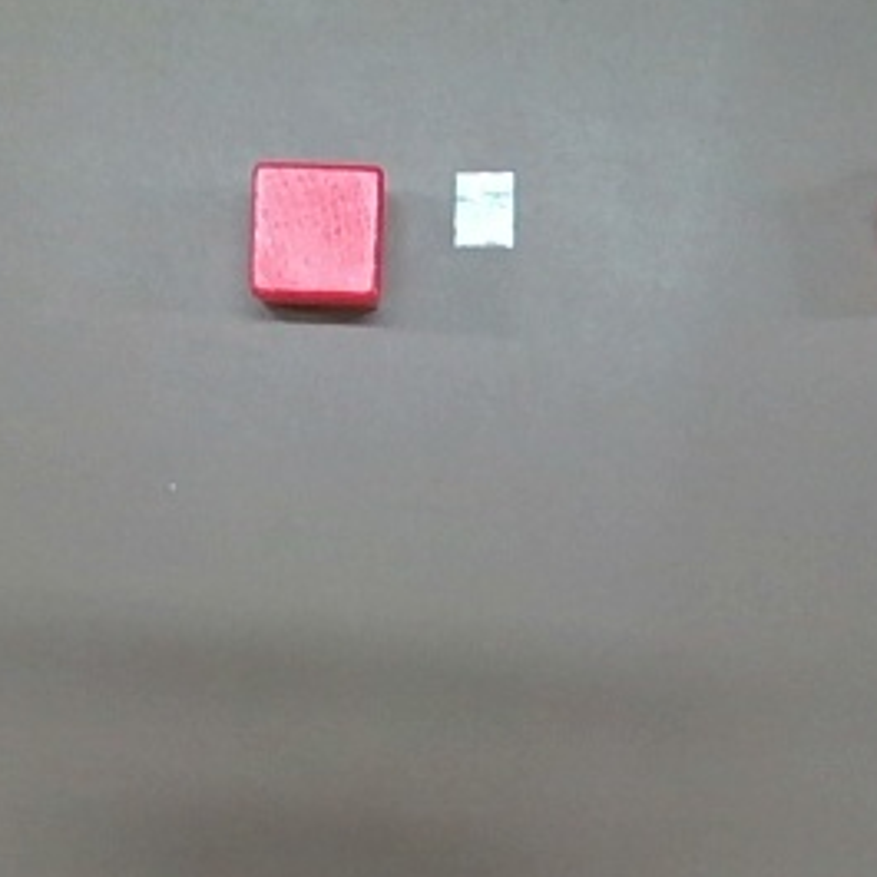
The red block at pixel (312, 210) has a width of 49 mm.
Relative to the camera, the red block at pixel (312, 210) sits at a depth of 487 mm.
